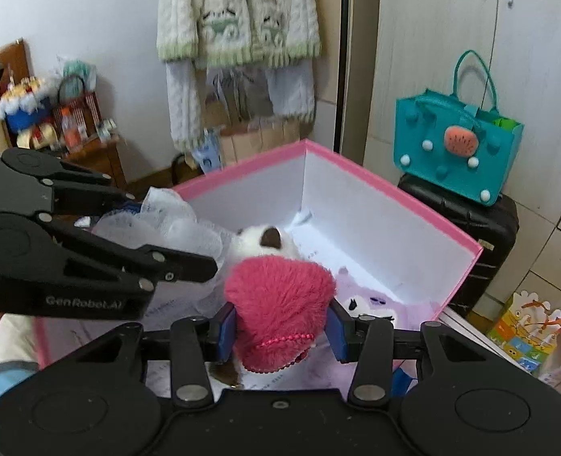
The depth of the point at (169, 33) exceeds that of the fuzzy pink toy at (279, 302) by 58 cm.
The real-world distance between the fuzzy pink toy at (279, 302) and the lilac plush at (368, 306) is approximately 14 cm.
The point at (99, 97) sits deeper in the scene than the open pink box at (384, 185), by 90 cm.
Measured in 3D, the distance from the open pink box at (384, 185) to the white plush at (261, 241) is 12 cm.
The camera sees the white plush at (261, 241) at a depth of 25 cm.
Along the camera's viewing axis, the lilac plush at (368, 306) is 24 cm out.
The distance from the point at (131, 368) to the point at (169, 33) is 94 cm.
